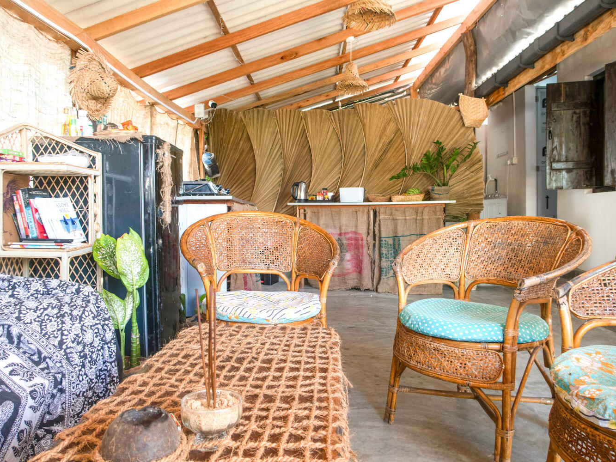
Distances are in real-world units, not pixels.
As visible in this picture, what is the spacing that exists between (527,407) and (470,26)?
5.38 metres

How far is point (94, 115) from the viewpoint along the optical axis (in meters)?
2.94

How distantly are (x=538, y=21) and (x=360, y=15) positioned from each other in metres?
1.83

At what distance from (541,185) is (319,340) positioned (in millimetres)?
6198

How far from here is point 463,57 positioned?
241 inches

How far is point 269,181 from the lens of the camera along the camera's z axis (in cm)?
637

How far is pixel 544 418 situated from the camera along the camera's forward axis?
72.7 inches

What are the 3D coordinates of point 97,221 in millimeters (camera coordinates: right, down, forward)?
(-1255, -57, 2378)

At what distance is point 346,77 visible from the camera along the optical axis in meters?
5.77

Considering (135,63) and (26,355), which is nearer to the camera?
(26,355)

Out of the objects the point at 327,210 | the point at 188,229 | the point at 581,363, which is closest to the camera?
the point at 581,363

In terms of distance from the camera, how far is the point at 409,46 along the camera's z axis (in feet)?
23.7

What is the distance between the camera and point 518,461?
4.94 feet

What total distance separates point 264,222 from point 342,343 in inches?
44.8

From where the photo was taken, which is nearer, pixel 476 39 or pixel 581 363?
pixel 581 363

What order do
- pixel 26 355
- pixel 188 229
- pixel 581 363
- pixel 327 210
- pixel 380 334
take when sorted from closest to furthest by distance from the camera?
pixel 581 363 < pixel 26 355 < pixel 188 229 < pixel 380 334 < pixel 327 210

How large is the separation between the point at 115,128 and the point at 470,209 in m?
4.51

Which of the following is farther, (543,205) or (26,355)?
(543,205)

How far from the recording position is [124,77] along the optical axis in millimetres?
3737

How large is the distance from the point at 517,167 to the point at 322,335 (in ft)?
20.9

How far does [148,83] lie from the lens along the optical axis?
4548 millimetres

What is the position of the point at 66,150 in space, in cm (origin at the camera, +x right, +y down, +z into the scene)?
(-140, -46, 231)

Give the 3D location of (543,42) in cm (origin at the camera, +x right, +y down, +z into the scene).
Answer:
(241, -193, 418)
